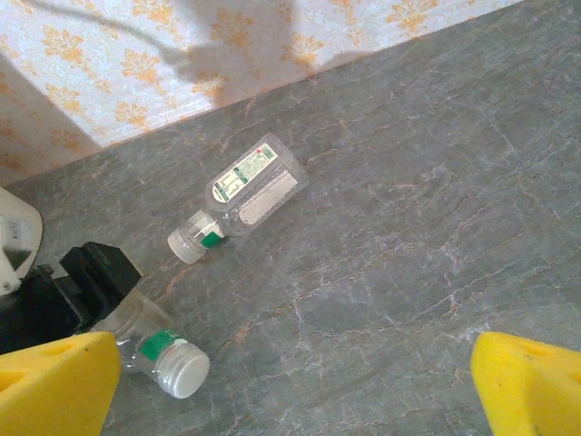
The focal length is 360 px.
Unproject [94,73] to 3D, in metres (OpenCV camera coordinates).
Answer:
(-0.279, -0.198, 0.492)

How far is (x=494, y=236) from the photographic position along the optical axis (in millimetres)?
304

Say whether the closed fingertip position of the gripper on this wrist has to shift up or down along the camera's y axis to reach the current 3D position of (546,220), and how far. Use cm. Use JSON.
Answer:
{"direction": "up", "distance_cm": 3.1}

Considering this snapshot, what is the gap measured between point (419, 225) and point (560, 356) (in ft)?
0.871

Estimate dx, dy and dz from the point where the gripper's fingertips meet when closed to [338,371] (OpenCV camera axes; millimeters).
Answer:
(37, 96, 203)

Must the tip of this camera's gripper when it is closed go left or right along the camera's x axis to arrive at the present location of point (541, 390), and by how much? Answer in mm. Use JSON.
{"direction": "right", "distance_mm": 49}

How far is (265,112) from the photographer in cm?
49.6

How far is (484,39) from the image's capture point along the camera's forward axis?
416 millimetres

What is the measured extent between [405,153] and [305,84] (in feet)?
0.637

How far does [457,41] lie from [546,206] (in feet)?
0.798

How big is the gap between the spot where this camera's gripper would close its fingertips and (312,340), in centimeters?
23.7

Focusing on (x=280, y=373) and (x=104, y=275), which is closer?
(x=104, y=275)

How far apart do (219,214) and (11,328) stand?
0.185 metres

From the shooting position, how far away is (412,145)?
1.245ft

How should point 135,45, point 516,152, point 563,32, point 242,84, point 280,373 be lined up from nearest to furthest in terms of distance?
point 280,373
point 516,152
point 563,32
point 135,45
point 242,84

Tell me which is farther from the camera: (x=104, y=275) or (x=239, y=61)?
(x=239, y=61)

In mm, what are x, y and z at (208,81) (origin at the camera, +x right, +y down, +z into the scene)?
(-123, -192, 509)

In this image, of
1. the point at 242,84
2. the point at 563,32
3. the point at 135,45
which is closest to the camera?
the point at 563,32

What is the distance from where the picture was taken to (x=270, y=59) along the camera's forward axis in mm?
482

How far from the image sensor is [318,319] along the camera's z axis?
0.325 meters

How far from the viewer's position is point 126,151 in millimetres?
573

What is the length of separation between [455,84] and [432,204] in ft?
0.518

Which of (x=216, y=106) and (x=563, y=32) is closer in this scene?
(x=563, y=32)

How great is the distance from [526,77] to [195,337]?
17.23 inches

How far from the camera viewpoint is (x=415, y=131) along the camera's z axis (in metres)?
0.388

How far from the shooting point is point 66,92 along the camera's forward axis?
1.694 feet

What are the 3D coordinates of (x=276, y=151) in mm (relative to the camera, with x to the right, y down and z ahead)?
(-19, -67, 374)
